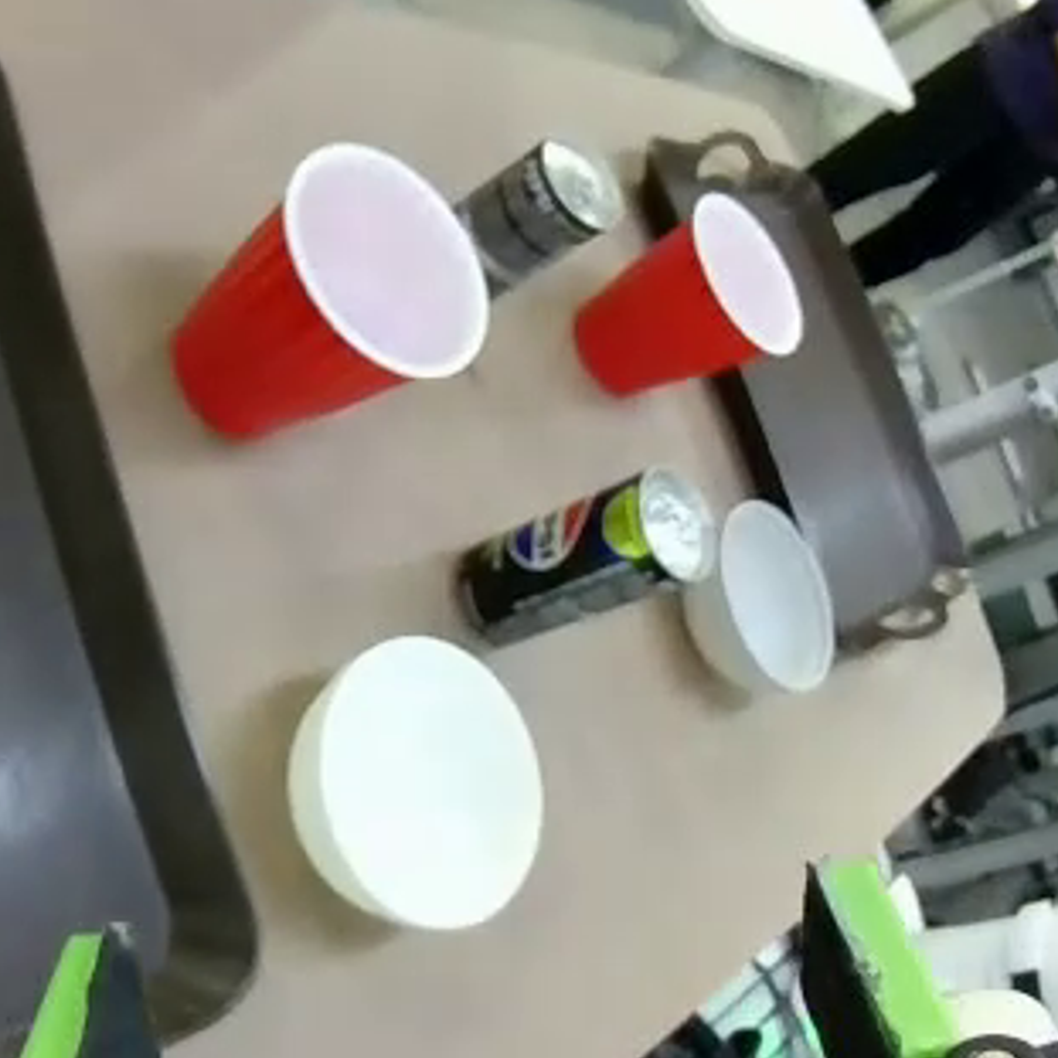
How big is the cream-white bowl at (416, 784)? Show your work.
Actual size ≈ 11.3 cm
Edge pixels: (415, 637), (415, 930)
Size in the image = 930 − 637 = 293 px
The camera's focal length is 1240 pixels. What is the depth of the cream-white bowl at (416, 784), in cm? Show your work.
Distance from the camera = focal length × actual size ÷ size in the image = 1240 × 11.3 ÷ 293 = 47.8 cm
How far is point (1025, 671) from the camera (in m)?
2.388
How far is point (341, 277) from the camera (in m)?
0.509
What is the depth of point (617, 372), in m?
0.706
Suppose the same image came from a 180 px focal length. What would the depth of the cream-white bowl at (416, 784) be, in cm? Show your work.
Distance from the camera = focal length × actual size ÷ size in the image = 180 × 11.3 ÷ 293 = 6.9 cm
